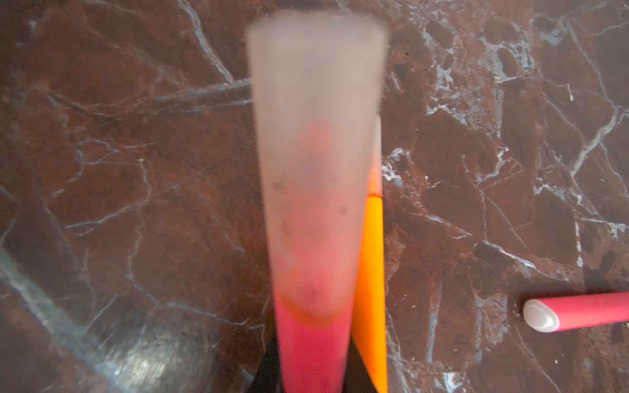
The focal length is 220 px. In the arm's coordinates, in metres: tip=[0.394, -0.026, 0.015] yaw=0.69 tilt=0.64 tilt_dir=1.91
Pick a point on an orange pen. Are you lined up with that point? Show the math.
Orange pen: at (368, 317)
Going straight down, the gripper lands at: (311, 323)
Offset right in the image ~ 0.022 m
Offset up in the image ~ 0.004 m
Image right, in the arm's axes = (cos(yaw), sin(yaw)) = (cos(0.69), sin(0.69)) = (0.771, 0.637)
Image up, in the arm's axes = (-sin(yaw), cos(yaw)) = (-0.637, 0.771)
Move = offset right * image right + offset up * image up = 0.022 * (0.771, 0.637) + 0.004 * (-0.637, 0.771) = (0.014, 0.017) m
Target = tip + move = (0.394, -0.026) + (0.014, 0.017) = (0.408, -0.009) m
Length of the move = sqrt(0.014**2 + 0.017**2) = 0.022 m
Lined up (within 0.02 m)? 0.022 >= 0.02, so no
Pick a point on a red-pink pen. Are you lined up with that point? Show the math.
Red-pink pen: at (553, 314)
Going straight down, the gripper lands at: (311, 323)
Offset right in the image ~ 0.132 m
Offset up in the image ~ -0.007 m, after correcting for the viewing angle (in raw pixels, the point is above the landing spot)
Image right, in the arm's axes = (cos(yaw), sin(yaw)) = (cos(0.69), sin(0.69)) = (0.771, 0.637)
Image up, in the arm's axes = (-sin(yaw), cos(yaw)) = (-0.637, 0.771)
Move = offset right * image right + offset up * image up = 0.132 * (0.771, 0.637) + (-0.007) * (-0.637, 0.771) = (0.106, 0.079) m
Target = tip + move = (0.394, -0.026) + (0.106, 0.079) = (0.500, 0.053) m
Length of the move = sqrt(0.106**2 + 0.079**2) = 0.132 m
Lined up (within 0.02 m)? 0.132 >= 0.02, so no
